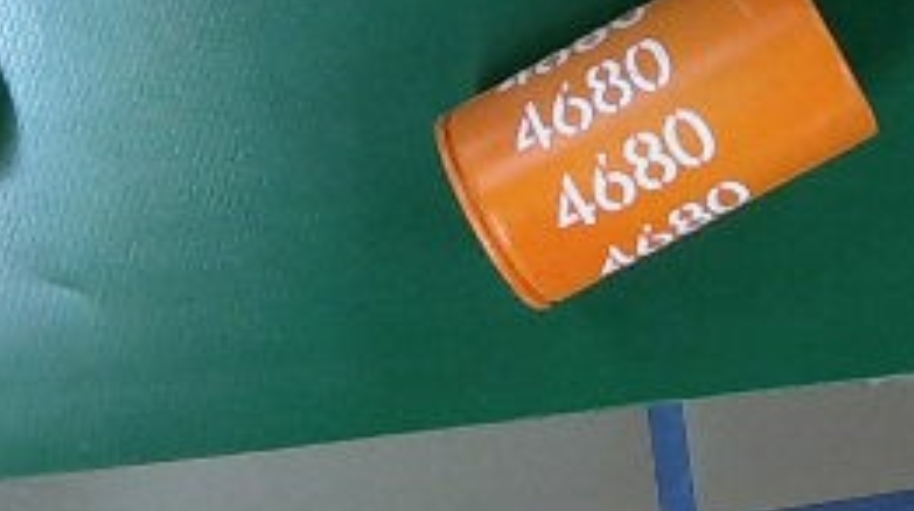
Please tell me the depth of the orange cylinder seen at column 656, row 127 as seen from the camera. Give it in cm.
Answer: 33
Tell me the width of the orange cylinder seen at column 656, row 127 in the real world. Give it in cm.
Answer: 5
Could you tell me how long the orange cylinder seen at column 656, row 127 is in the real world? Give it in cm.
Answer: 8
